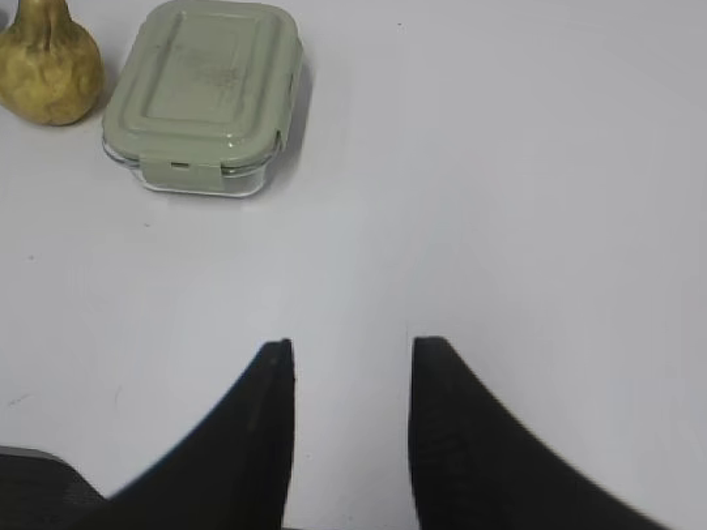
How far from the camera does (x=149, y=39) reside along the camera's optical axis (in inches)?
15.97

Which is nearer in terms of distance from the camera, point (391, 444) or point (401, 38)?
point (391, 444)

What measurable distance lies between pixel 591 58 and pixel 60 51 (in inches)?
15.02

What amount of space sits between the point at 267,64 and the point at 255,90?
2.4 centimetres

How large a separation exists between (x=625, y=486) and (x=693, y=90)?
311 mm

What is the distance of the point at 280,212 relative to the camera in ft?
1.355

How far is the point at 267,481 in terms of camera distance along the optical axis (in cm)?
8.9

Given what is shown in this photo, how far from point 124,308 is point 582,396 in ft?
0.857

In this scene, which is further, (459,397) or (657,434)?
(657,434)

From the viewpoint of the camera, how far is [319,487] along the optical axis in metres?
0.323

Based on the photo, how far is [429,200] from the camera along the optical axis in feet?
1.378

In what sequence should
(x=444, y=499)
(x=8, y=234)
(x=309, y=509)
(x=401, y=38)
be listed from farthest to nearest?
1. (x=401, y=38)
2. (x=8, y=234)
3. (x=309, y=509)
4. (x=444, y=499)

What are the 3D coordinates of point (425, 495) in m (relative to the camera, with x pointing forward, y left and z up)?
(0.108, -0.012, -0.038)

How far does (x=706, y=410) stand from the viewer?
0.348 m

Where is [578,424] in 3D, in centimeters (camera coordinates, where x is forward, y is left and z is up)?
(34.2, -11.9, -8.5)

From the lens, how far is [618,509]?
69 millimetres

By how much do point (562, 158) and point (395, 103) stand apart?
0.409 feet

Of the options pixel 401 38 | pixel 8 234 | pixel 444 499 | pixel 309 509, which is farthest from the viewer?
pixel 401 38

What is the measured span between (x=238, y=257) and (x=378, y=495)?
0.531 ft

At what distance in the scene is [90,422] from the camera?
0.338m

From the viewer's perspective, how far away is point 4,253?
0.391 metres

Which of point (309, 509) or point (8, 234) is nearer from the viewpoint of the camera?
point (309, 509)

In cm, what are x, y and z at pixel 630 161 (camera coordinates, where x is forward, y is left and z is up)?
(44.2, -19.1, 7.2)
